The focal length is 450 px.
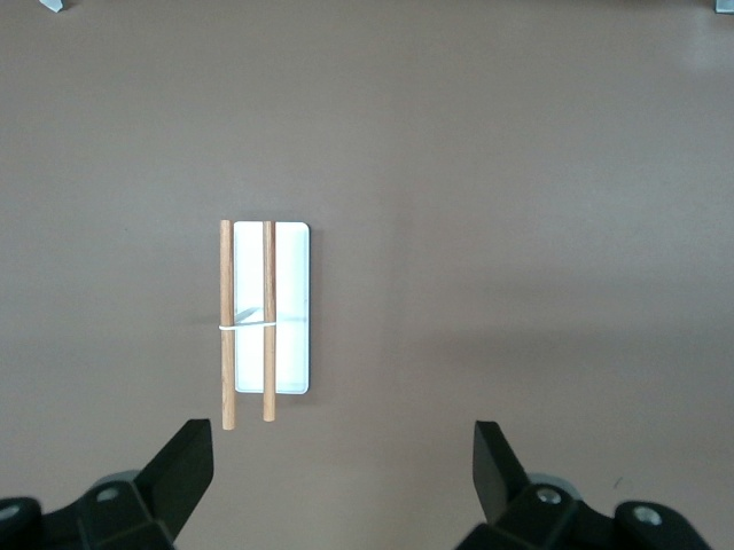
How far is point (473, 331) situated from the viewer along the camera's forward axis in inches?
24.44

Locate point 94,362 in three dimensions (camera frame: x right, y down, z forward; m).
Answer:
(-0.400, 0.120, 0.638)

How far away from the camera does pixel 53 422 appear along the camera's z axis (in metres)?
0.647

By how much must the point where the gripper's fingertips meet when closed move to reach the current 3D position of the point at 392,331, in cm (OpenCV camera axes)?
(4.1, 1.0, 45.9)

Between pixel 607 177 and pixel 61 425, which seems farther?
pixel 61 425

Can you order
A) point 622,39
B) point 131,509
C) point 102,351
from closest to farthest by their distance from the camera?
point 131,509
point 622,39
point 102,351

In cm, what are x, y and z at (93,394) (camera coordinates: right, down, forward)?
(-40.4, 16.8, 64.2)

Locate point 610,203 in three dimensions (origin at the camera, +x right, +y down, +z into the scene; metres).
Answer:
(0.328, -0.105, 0.602)

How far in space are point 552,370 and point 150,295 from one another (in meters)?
0.577

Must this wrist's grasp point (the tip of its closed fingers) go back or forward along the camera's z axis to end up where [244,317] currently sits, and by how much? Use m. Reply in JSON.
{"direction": "forward", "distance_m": 0.391}

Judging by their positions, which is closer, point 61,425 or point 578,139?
point 578,139

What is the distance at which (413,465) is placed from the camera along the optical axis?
2.095 ft

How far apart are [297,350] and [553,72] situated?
0.510 m

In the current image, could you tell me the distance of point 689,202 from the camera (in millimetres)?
600

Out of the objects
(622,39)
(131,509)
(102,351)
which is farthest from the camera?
(102,351)

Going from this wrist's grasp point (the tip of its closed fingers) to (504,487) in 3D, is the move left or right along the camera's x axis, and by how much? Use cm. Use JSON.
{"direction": "right", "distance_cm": 4.5}

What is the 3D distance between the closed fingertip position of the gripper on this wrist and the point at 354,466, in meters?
0.520

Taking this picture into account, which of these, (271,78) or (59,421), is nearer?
(271,78)

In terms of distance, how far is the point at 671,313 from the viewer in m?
0.612

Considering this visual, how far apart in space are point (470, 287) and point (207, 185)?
39.2cm

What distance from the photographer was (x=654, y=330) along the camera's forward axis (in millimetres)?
615

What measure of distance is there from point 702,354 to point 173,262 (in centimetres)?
75.3

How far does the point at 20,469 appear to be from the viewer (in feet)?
2.146

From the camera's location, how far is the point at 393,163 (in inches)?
23.82

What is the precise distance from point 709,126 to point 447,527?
0.665 m

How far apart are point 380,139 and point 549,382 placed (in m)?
0.413

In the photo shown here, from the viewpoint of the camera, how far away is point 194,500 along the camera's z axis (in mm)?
135
